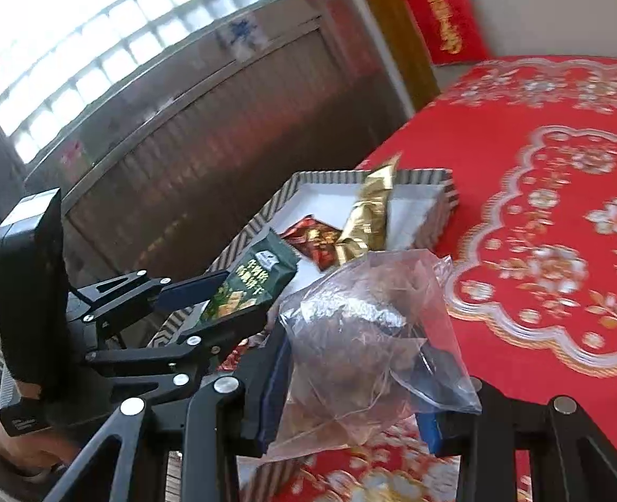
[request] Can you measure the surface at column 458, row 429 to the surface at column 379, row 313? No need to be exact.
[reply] 4 centimeters.
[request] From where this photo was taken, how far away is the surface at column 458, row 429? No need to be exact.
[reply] 6 centimeters.
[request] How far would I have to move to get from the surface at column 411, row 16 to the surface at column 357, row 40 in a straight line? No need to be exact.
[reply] 16 centimeters.
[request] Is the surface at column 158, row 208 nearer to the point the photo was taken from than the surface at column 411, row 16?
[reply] Yep.
